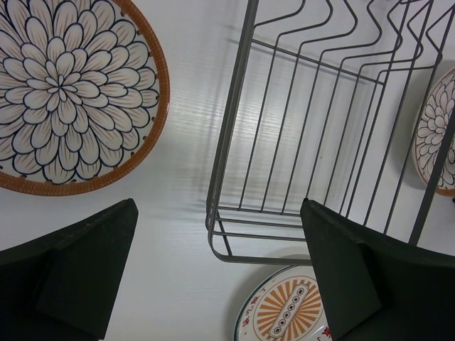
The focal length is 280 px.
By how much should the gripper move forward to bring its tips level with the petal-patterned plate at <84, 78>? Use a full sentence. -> The fingertips would draw level with the petal-patterned plate at <84, 78> after a forward move of 6.5 inches.
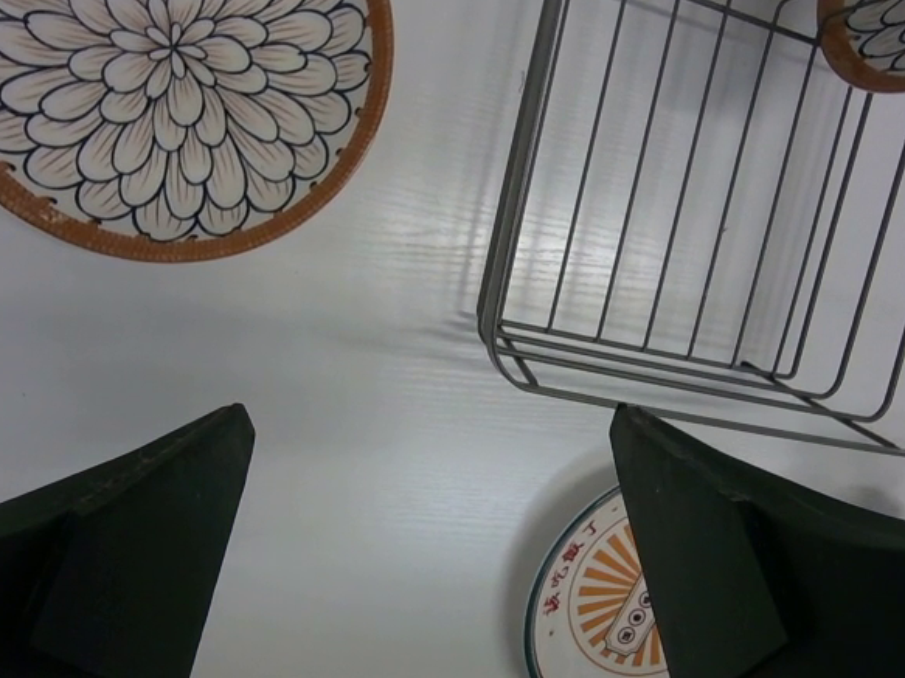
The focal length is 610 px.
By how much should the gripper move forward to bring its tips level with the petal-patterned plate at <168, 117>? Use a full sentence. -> The fingertips would draw level with the petal-patterned plate at <168, 117> after a forward move of 7.5 inches.
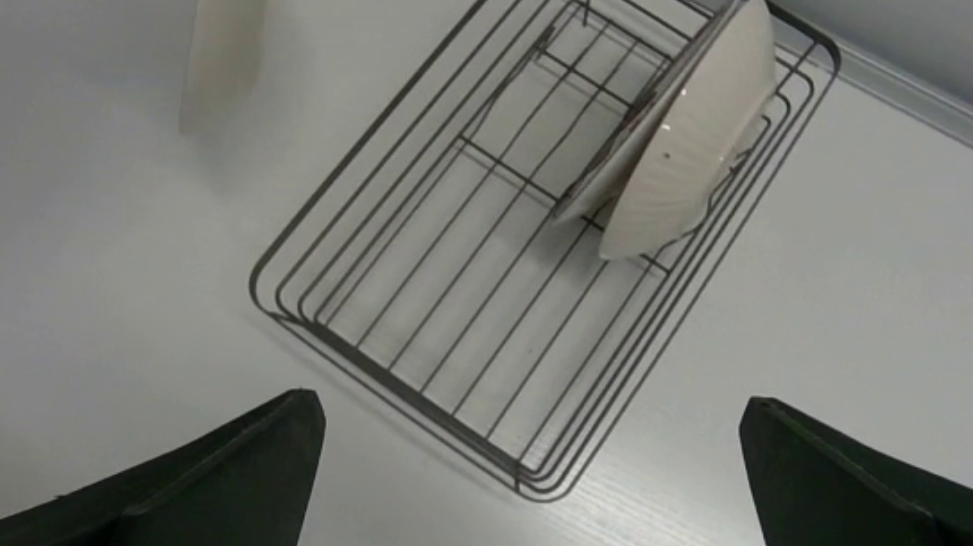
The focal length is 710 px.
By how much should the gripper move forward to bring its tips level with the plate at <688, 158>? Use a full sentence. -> The fingertips would draw level with the plate at <688, 158> after a forward move of 10.3 inches.
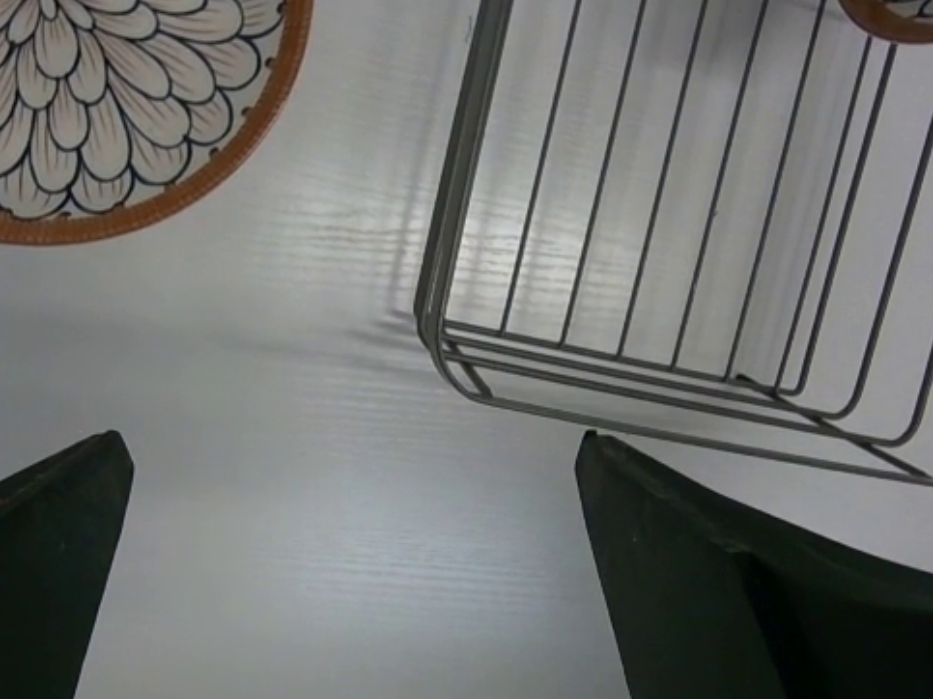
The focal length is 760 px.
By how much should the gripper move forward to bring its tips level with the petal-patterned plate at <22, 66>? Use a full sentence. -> The fingertips would draw level with the petal-patterned plate at <22, 66> after a forward move of 7.7 inches.
